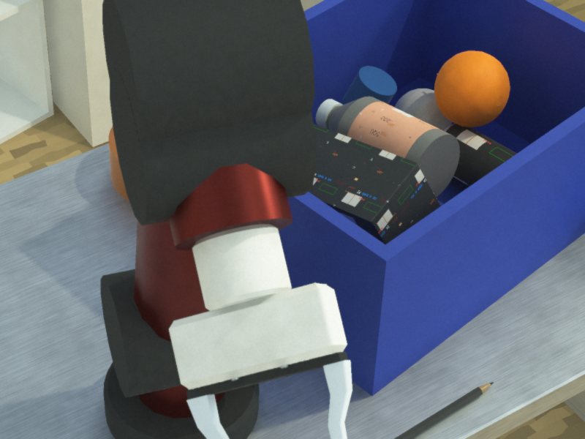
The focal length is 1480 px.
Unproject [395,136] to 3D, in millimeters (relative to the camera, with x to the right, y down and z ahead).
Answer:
(97, -78, 1393)

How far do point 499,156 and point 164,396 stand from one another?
453 mm

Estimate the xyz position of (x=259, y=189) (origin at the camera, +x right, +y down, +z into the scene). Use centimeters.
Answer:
(-2.1, -1.9, 93.9)

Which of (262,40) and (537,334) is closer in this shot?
(262,40)

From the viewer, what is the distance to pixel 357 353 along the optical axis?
132.0 centimetres

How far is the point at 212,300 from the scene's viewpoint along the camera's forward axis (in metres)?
0.943

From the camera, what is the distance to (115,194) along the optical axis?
152.7cm

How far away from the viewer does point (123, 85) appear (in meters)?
0.930

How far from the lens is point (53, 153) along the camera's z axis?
2.959m

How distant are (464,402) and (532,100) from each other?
1.288ft

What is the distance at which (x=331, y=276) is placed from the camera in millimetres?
1293

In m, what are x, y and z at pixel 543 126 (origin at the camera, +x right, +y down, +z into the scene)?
(0.268, -0.099, 1.578)

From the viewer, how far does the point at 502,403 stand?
1335mm

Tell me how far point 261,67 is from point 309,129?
2.28 inches

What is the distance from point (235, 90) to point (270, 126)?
0.130 ft

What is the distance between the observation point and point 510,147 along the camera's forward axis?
62.92 inches

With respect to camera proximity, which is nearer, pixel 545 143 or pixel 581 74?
pixel 545 143

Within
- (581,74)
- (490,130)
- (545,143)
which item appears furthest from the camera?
(490,130)

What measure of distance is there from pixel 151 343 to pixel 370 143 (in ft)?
1.105

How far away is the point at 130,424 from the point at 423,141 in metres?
0.378

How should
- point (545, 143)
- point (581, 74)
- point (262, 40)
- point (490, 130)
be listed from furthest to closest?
1. point (490, 130)
2. point (581, 74)
3. point (545, 143)
4. point (262, 40)

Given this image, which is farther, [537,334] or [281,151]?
[537,334]

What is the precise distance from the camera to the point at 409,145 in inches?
54.42
